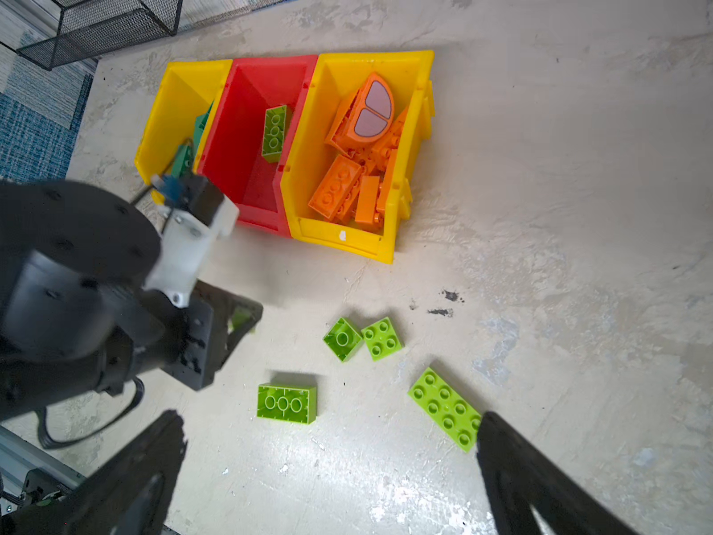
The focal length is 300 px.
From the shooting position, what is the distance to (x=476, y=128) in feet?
1.09

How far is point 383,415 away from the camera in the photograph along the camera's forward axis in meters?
0.31

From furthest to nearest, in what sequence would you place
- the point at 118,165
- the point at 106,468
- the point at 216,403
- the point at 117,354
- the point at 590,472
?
the point at 118,165 → the point at 216,403 → the point at 590,472 → the point at 117,354 → the point at 106,468

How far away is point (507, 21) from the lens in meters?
0.34

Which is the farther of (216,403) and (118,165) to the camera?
(118,165)

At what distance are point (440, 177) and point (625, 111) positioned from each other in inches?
6.47

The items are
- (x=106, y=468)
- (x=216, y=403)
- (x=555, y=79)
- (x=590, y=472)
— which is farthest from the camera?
(x=216, y=403)

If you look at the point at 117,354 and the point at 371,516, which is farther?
the point at 371,516

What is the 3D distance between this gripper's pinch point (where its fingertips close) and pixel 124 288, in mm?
102

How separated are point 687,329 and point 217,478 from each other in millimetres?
471

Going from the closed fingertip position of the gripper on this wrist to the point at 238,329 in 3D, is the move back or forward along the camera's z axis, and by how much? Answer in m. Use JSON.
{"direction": "forward", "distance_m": 0.187}

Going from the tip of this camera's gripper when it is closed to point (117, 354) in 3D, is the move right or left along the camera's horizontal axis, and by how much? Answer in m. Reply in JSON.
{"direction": "left", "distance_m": 0.134}

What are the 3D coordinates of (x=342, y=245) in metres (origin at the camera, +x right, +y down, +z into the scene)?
(-0.016, -0.021, 0.316)

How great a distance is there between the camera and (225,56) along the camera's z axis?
474 millimetres

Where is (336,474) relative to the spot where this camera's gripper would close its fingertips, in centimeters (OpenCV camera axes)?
(-1.2, 15.0, 21.7)

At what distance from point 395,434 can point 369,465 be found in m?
0.04

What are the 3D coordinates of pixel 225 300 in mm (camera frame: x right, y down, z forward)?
(-104, 25, 231)

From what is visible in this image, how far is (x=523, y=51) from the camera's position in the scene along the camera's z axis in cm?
33.3

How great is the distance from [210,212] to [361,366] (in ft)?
0.68

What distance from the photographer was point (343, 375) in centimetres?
32.7

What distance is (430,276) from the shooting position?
32.0 cm

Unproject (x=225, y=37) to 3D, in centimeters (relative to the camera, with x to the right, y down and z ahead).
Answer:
(-22.1, -36.2, 48.3)

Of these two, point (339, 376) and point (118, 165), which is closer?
point (339, 376)

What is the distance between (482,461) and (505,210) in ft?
0.86

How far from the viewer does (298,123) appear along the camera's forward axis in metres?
0.30

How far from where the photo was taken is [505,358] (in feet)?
0.95

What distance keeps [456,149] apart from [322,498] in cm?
37.1
